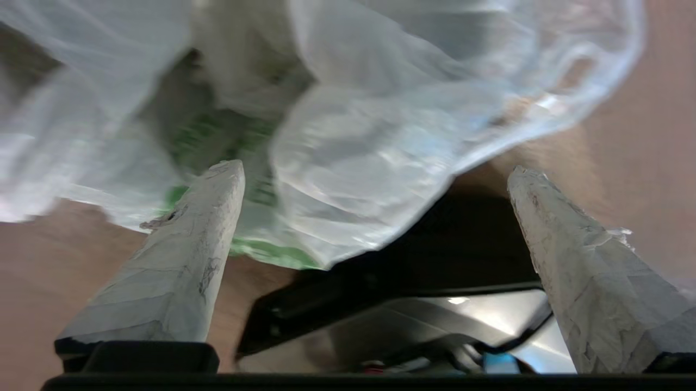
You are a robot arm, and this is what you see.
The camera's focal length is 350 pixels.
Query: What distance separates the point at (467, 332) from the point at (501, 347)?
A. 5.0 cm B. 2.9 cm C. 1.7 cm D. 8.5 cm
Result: A
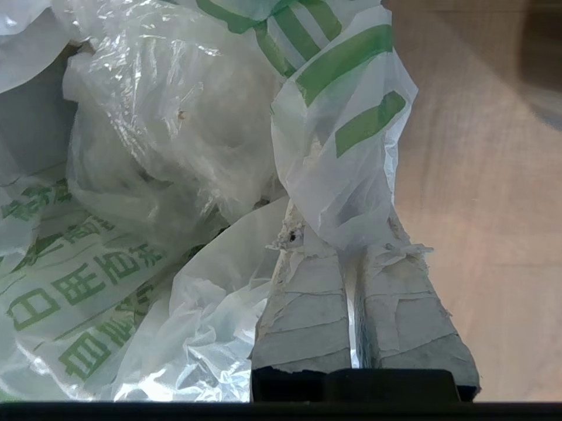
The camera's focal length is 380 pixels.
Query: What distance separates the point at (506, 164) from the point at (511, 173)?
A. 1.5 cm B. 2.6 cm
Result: A
